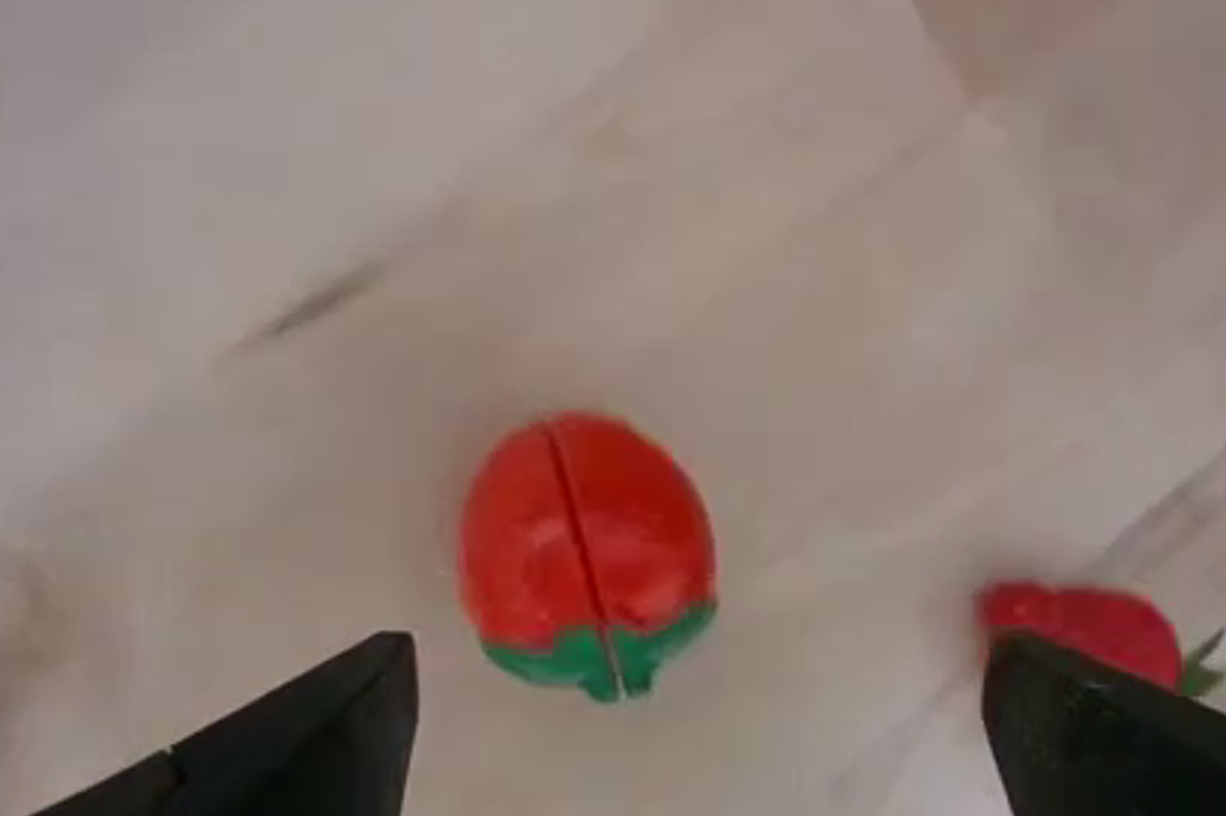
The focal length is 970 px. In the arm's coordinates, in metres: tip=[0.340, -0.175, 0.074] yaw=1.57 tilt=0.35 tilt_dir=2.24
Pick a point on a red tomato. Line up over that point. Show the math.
Red tomato: at (584, 557)
Spot straight below the gripper: (595, 606)
Offset right in the picture ≈ -0.001 m
Offset up in the picture ≈ 0.007 m
Picture right, in the arm's axes = (cos(yaw), sin(yaw)) = (cos(1.57), sin(1.57)) = (0.001, 1.000)
Picture up, in the arm's axes = (-sin(yaw), cos(yaw)) = (-1.000, 0.001)
Move = offset right · picture right + offset up · picture up = -0.001 · (0.001, 1.000) + 0.007 · (-1.000, 0.001) = (-0.007, -0.001) m
Goal = tip + move = (0.340, -0.175) + (-0.007, -0.001) = (0.333, -0.176) m
Distance to move = √((-0.007)² + (-0.001)²) = 0.007 m
Lined up to begin with (within 0.02 m)? 0.007 < 0.02, so yes
